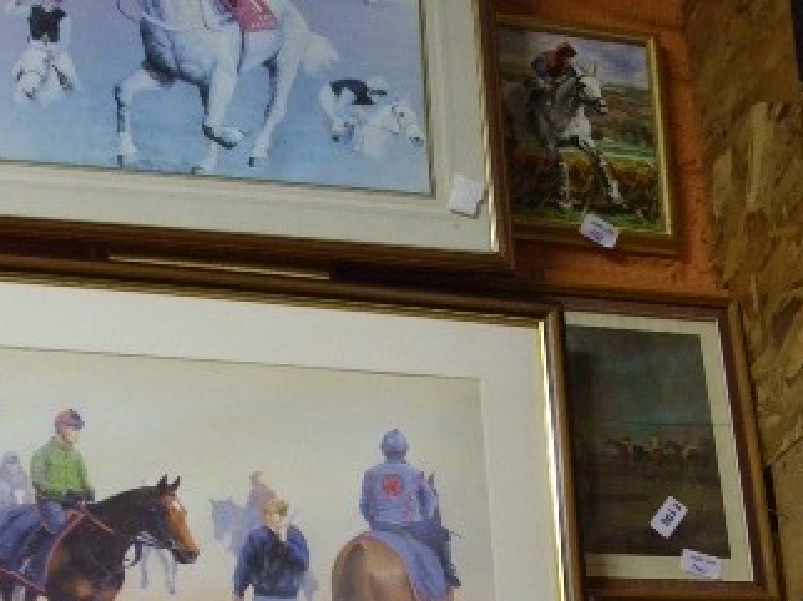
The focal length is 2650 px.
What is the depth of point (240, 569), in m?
1.736
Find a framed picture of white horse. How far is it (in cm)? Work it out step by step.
Pixel: (587, 135)
Opposite edges: (547, 23), (624, 248)
Apparent span = √((624 − 547)² + (248 − 23)²) = 238 px
Actual span ≈ 18.1 cm
Depth = focal length × actual span / apparent span = 2650 × 18.1 / 238 = 201.5 cm
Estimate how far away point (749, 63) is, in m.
1.970
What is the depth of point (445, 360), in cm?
182.2
